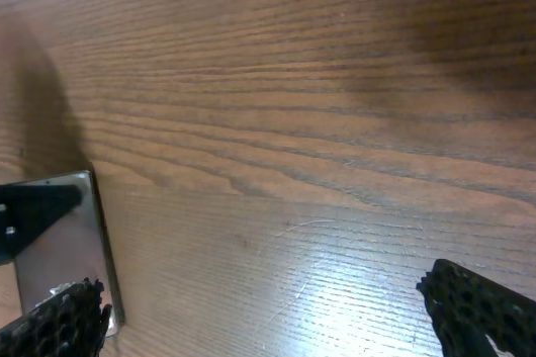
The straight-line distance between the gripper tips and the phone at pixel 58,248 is 297 mm.
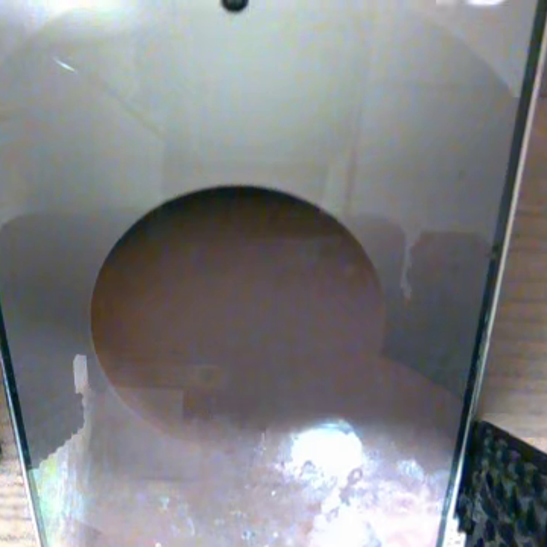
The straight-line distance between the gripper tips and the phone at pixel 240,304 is 35 mm.
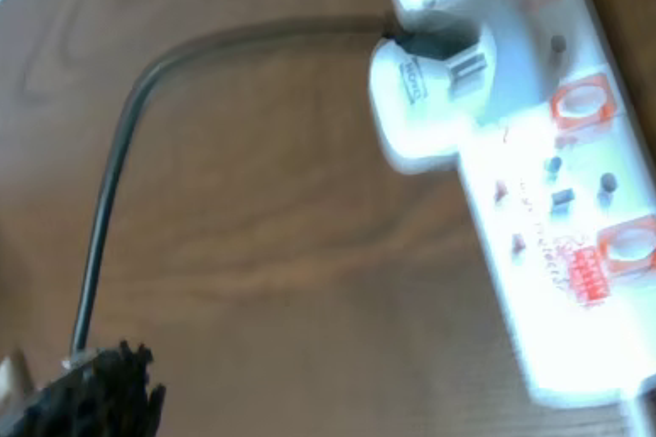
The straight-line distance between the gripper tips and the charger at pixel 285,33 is 262 mm.
